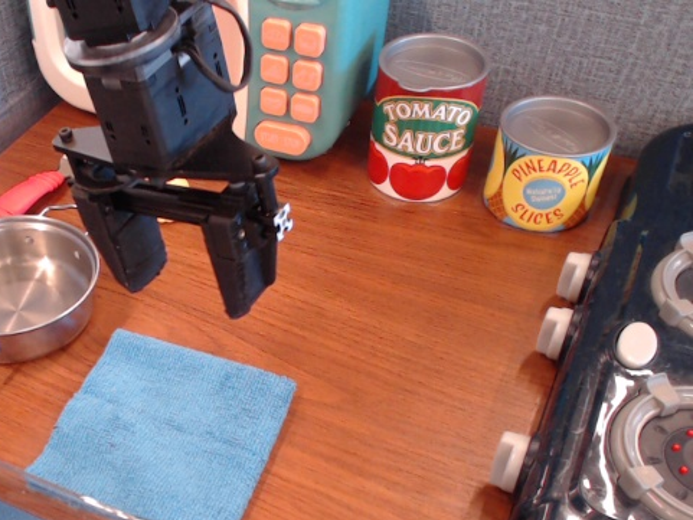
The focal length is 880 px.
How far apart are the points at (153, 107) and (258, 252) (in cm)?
7.2
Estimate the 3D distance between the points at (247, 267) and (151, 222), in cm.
6.9
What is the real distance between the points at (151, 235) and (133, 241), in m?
0.01
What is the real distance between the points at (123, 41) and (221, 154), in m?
0.05
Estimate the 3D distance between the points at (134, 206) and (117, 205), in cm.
1.0
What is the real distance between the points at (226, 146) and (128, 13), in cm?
5.7
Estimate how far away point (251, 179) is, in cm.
29.4
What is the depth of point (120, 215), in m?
0.35
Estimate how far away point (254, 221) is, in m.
0.31
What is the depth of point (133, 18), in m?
0.28
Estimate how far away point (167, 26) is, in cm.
28.4
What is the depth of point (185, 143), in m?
0.31
